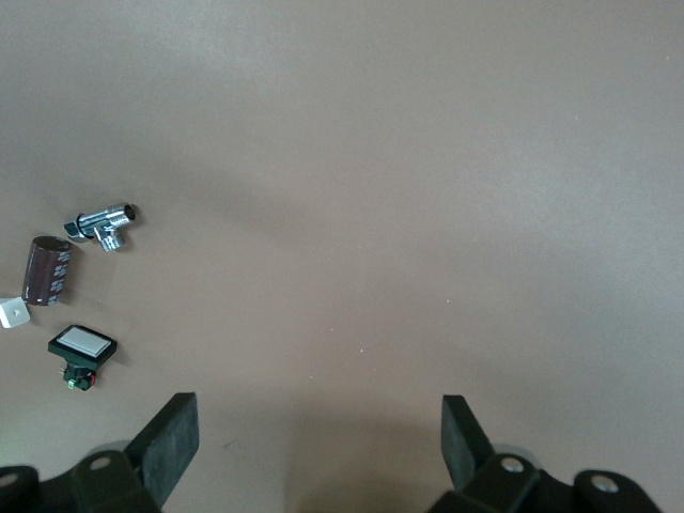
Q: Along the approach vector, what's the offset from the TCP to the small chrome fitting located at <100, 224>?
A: roughly 0.209 metres
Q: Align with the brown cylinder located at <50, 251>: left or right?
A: left
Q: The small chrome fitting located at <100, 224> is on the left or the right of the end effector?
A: left
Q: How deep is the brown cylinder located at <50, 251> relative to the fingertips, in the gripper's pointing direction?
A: roughly 0.213 metres
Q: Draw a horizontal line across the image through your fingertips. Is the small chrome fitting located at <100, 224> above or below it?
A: above
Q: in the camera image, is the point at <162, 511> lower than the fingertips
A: yes
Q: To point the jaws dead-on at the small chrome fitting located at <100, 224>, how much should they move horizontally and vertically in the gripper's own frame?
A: left: 0.208 metres and up: 0.076 metres
